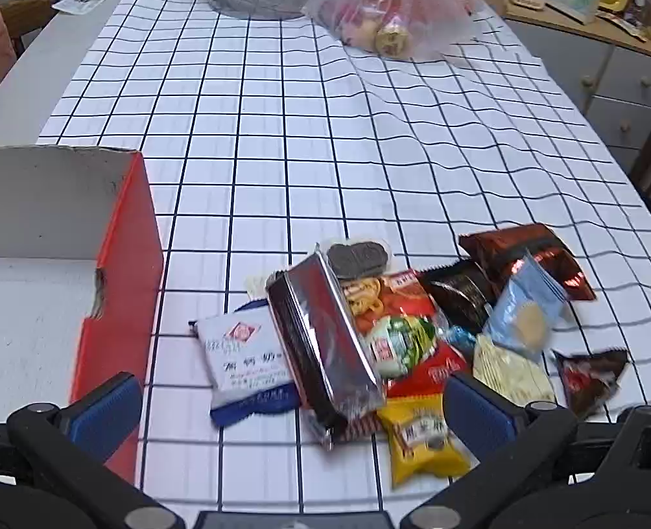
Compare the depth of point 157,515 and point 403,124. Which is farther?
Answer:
When point 157,515 and point 403,124 are compared by camera distance, the farther is point 403,124.
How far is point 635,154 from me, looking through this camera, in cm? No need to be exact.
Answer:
Point 635,154 lies at roughly 106 centimeters from the camera.
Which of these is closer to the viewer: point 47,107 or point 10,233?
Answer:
Of point 47,107 and point 10,233, the shallower in depth is point 10,233.
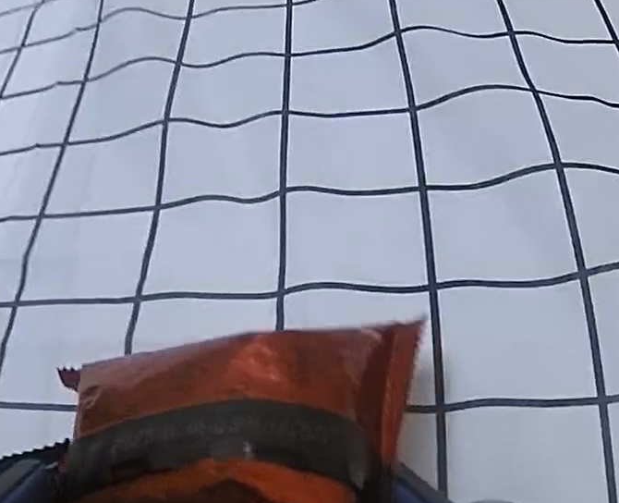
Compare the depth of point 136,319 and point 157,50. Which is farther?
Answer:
When point 136,319 and point 157,50 are compared by camera distance, the farther is point 157,50.
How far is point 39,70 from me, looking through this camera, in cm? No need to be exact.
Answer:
Point 39,70 lies at roughly 30 centimeters from the camera.
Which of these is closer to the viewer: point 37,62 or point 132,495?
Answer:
Of point 37,62 and point 132,495, the shallower in depth is point 132,495.
